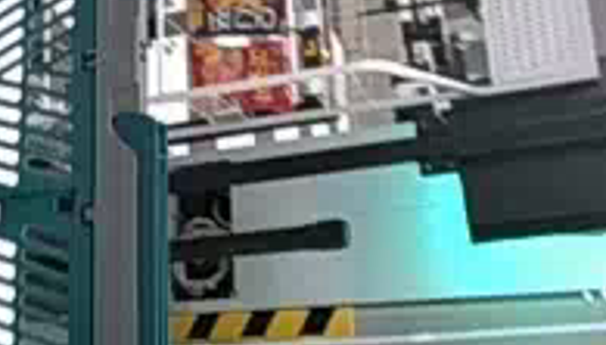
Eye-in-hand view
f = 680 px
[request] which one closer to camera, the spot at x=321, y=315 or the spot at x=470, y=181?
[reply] spot at x=470, y=181
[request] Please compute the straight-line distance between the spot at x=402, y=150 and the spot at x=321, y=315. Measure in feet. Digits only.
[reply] 3.0
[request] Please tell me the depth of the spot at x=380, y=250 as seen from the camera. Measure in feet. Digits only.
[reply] 6.8
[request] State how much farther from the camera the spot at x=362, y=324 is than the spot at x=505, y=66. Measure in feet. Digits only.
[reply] 2.2
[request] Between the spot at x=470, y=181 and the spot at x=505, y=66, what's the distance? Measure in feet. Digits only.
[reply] 0.8
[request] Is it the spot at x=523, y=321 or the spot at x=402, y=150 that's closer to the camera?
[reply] spot at x=402, y=150
